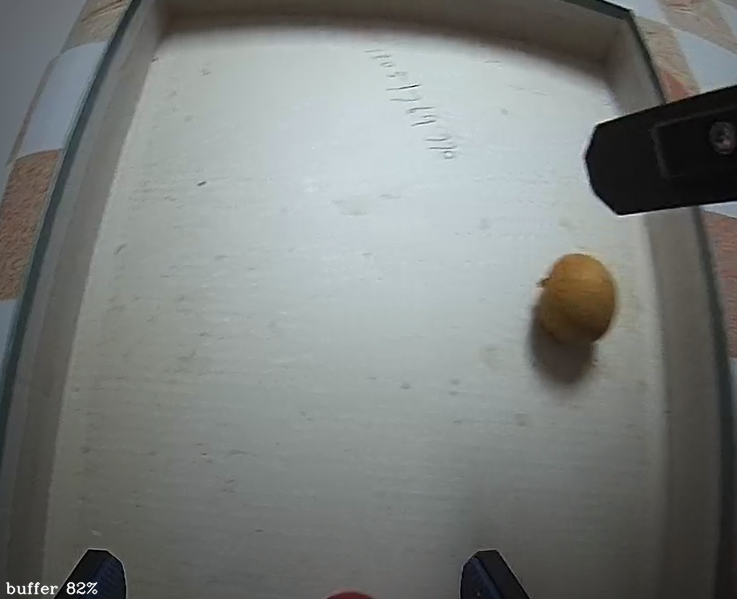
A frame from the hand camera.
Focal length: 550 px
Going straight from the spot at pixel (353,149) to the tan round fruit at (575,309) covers 0.095 meters.
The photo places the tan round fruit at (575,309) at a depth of 0.156 meters.
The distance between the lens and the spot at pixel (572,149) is 0.208 meters.
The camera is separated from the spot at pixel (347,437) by 0.157 meters.
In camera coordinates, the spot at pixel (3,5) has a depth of 1.077 meters.
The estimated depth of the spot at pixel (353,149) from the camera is 0.196 meters.
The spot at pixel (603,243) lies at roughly 0.192 meters from the camera.
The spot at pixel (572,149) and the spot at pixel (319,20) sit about 0.121 meters from each other.
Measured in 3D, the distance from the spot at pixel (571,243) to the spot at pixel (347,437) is 0.107 meters.
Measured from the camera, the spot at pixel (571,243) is 0.190 meters away.
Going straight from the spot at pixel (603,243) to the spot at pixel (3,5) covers 1.565 meters.
